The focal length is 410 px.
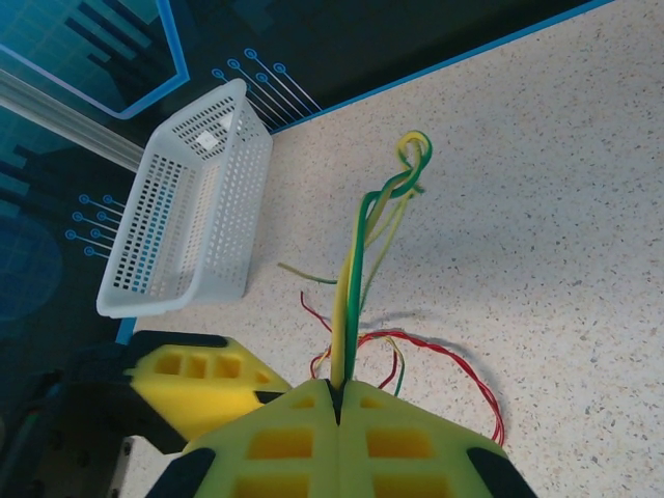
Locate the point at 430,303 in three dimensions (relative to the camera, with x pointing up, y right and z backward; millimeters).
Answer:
(-49, 94, -397)

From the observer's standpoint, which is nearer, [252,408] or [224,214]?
[252,408]

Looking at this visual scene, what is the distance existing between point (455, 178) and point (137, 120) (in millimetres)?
606

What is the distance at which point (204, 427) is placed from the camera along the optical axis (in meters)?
0.172

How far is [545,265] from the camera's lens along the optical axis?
0.344 meters

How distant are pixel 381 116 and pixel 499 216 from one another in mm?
227

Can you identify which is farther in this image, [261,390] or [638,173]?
[638,173]

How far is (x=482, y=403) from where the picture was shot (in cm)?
33.6

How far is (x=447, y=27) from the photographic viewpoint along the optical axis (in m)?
0.474

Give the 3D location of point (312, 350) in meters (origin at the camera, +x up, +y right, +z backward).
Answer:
(-0.111, -0.024, -0.465)

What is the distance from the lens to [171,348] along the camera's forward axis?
16.5 cm

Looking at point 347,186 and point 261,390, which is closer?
point 261,390

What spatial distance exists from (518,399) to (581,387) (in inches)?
1.84

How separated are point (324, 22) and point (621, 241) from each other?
0.401 m

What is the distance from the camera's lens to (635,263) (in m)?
0.305

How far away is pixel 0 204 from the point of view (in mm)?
664

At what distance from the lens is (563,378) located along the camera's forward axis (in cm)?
30.7

